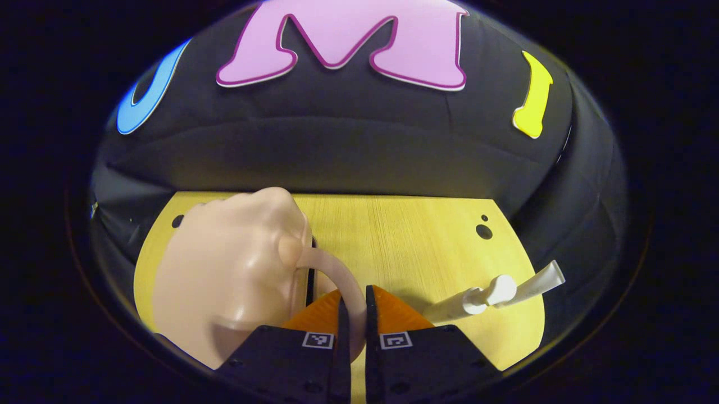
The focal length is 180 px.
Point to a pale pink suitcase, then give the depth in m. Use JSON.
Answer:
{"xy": [224, 275], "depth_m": 0.087}

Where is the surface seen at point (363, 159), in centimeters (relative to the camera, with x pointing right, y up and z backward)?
(0.0, 9.3, -31.3)

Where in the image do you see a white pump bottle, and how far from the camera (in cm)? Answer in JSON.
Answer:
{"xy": [483, 297], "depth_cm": 13.9}

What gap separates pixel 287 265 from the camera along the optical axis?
122 mm

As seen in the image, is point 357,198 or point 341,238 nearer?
point 341,238

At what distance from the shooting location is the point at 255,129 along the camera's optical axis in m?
0.22

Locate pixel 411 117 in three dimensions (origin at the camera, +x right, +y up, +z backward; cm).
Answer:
(7.4, 15.4, -24.3)

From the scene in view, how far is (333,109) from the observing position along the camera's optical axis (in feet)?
0.72

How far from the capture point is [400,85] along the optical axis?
194 millimetres

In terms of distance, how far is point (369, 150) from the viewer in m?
0.29

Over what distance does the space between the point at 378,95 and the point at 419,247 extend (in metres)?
0.34

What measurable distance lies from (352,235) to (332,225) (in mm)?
50

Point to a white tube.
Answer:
[539, 280]

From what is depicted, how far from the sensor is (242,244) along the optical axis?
0.355 ft

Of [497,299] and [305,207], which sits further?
[305,207]

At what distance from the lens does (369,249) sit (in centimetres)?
35.5

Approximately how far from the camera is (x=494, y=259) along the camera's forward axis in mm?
348

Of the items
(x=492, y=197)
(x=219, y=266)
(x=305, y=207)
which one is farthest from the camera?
(x=492, y=197)

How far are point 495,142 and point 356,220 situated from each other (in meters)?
0.37

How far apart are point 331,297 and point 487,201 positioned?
598mm

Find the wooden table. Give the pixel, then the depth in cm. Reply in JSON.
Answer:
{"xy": [404, 235], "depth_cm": 38.7}
